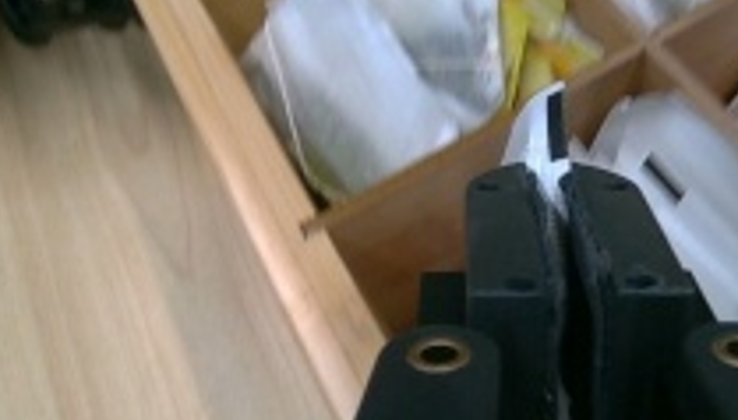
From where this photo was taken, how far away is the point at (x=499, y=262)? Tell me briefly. The point at (x=499, y=262) sits 8.1 cm from the camera.
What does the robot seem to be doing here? It seems to be picking up or putting away a packet in a divided wooden box.
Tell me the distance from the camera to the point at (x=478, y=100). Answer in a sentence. From the viewpoint of this photo, the point at (x=478, y=100) is 15.6 cm away.
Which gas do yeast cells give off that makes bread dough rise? Carbon dioxide
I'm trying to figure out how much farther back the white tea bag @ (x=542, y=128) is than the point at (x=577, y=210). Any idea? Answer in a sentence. From the camera, the white tea bag @ (x=542, y=128) is more distant than the point at (x=577, y=210) by 2.0 cm.
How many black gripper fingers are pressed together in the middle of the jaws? Two
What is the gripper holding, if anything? A thin white packet with a black mark
